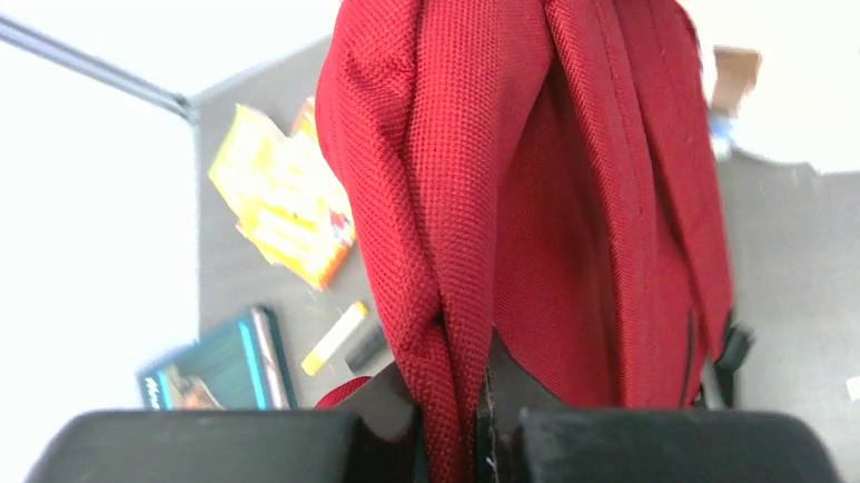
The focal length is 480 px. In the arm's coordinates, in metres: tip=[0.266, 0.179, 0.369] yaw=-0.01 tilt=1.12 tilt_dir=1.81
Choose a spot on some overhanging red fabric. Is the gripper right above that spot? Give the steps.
Overhanging red fabric: at (512, 128)
Where the gripper would land: (636, 352)
Offset right in the picture: about 0.026 m, ignoring height (the point only appears left of the landing spot because of the viewpoint)
Offset up in the picture: about 0.053 m
Picture right, in the arm's axes = (cos(yaw), sin(yaw)) = (cos(-0.01), sin(-0.01)) = (1.000, -0.010)
Picture up, in the arm's axes = (-sin(yaw), cos(yaw)) = (0.010, 1.000)
Move = offset right * picture right + offset up * picture up = 0.026 * (1.000, -0.010) + 0.053 * (0.010, 1.000) = (0.027, 0.053) m
Target = tip + move = (0.266, 0.179) + (0.027, 0.053) = (0.293, 0.232) m
Distance to move = sqrt(0.027^2 + 0.053^2) = 0.059 m
Lined up (within 0.02 m)? 0.059 >= 0.02, so no
